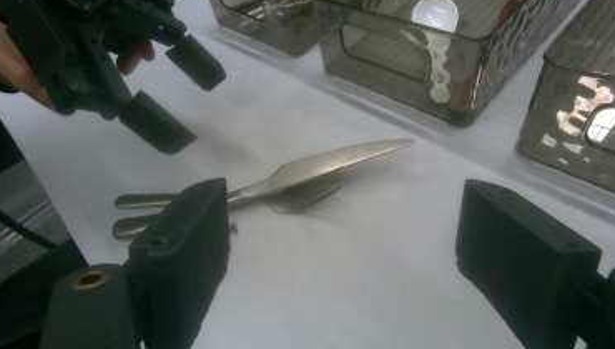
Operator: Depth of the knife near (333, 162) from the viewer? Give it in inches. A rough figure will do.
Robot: The knife near (333, 162) sits about 10 in away.
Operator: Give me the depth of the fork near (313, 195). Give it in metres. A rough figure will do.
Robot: Around 0.26 m.
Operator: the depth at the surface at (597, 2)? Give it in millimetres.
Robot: It's 235 mm away.
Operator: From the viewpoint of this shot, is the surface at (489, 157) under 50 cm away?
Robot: Yes
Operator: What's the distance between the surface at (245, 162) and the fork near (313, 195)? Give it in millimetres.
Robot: Around 74 mm, point to point.
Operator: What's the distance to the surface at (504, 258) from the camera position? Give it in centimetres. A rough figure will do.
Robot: 8 cm, roughly.
